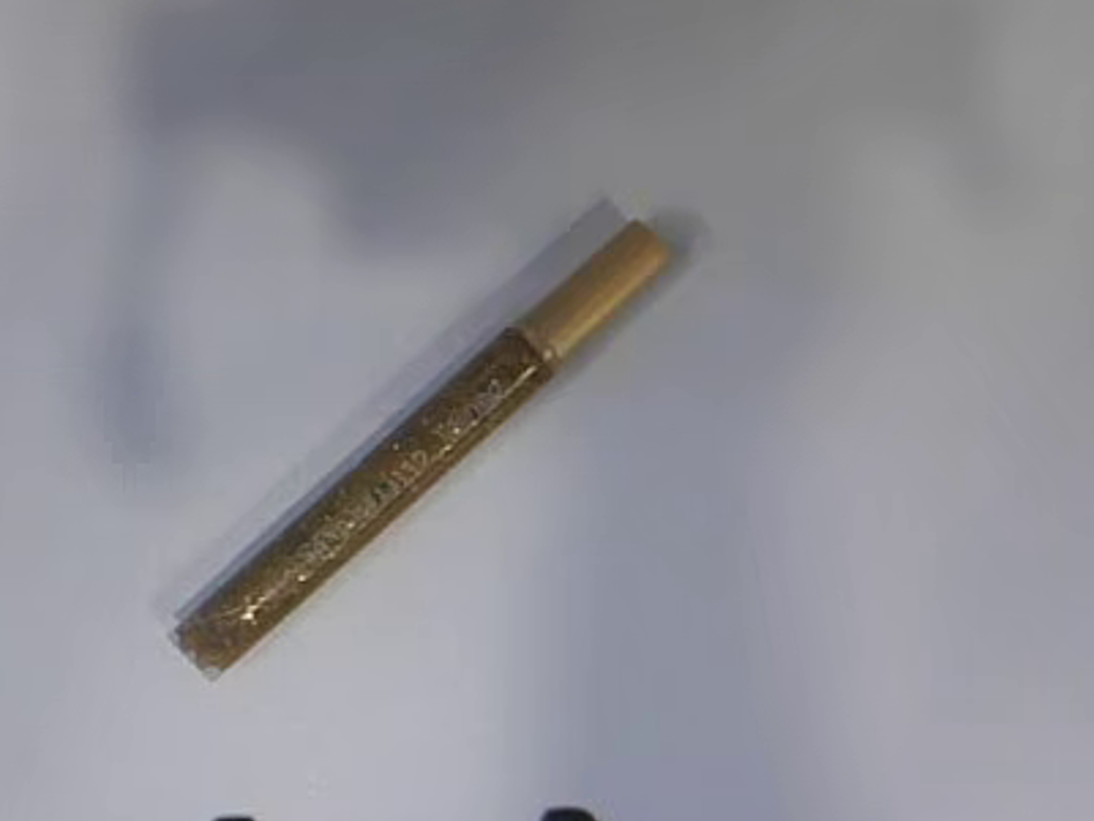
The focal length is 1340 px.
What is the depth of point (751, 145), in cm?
27.3
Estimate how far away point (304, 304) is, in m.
0.281
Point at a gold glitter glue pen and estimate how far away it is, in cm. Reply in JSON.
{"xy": [508, 372], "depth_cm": 27.3}
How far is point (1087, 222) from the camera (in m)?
0.274
